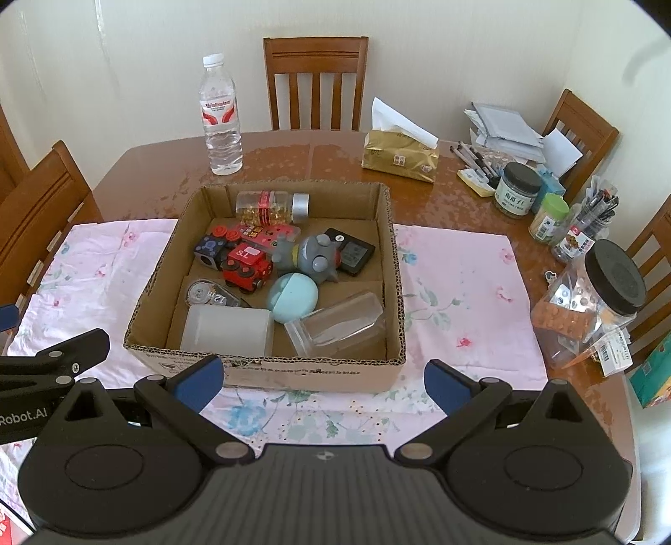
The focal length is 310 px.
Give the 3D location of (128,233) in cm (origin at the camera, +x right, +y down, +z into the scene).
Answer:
(-31.4, -8.6, 42.6)

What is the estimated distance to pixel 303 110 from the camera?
111.5 centimetres

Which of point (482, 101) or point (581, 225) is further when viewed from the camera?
point (482, 101)

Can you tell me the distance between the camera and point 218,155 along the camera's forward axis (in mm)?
486

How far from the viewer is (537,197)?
440mm

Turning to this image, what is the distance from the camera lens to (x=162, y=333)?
308 millimetres

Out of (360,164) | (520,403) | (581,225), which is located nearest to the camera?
(520,403)

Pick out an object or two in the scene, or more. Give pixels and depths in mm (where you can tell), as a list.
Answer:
- red toy truck [245, 268]: 329 mm
- black-lidded jar [595, 302]
- pill bottle [270, 206]: 365 mm
- pink floral cloth [456, 277]: 385 mm
- water bottle [220, 118]
- frosted cup [228, 329]: 280 mm

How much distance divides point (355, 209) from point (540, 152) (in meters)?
0.988

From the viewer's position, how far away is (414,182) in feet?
1.672

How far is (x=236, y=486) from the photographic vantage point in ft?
0.146

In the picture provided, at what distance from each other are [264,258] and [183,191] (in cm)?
26.8

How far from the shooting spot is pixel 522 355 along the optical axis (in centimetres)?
31.6

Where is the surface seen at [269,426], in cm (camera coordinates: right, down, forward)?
(-5.4, 13.5, 27.8)

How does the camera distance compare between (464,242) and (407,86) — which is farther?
(407,86)

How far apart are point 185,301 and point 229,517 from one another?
33.2 cm

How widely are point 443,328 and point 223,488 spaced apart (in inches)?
13.21

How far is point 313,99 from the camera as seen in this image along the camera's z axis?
3.494 ft
